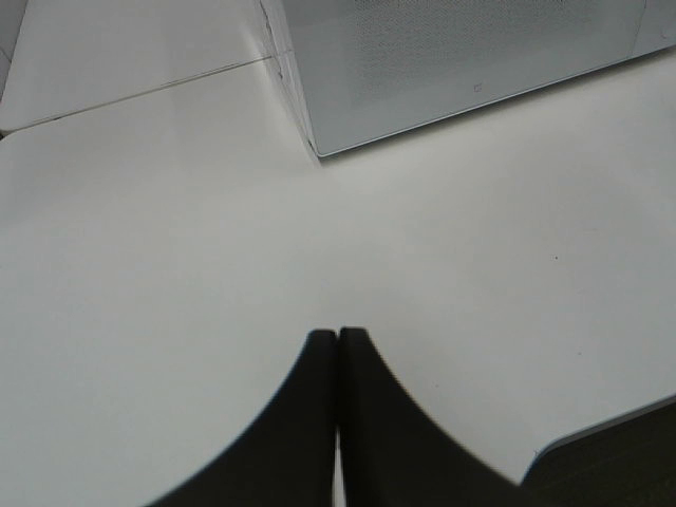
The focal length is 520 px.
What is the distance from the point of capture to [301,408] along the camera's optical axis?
83 millimetres

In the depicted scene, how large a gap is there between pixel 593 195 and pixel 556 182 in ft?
0.111

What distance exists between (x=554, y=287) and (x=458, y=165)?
0.161m

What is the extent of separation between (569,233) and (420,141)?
182 mm

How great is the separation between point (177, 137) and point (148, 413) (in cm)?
34.6

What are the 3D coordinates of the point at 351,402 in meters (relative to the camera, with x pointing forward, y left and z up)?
(0.088, -0.003, -0.029)

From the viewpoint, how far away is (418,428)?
78 millimetres

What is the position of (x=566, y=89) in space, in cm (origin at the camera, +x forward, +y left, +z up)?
(56.8, -24.9, 15.3)

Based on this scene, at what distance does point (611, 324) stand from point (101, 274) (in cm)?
44.1

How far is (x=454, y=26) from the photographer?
473 millimetres

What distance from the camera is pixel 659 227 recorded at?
1.416 feet

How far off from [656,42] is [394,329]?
43.1 centimetres

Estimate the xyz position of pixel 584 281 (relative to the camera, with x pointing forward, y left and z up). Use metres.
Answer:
(0.409, -0.194, -0.040)

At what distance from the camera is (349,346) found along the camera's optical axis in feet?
0.350

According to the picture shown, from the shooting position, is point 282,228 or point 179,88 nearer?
point 282,228

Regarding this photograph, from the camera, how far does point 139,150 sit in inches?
24.67

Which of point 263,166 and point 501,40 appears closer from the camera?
point 501,40

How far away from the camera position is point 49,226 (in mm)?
561

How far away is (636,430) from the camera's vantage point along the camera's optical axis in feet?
1.119

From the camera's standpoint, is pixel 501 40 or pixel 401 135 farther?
pixel 401 135

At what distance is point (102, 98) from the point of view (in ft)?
2.361

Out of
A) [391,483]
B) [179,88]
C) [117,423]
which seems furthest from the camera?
[179,88]

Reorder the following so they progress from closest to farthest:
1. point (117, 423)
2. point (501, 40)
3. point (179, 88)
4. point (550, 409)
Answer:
1. point (550, 409)
2. point (117, 423)
3. point (501, 40)
4. point (179, 88)
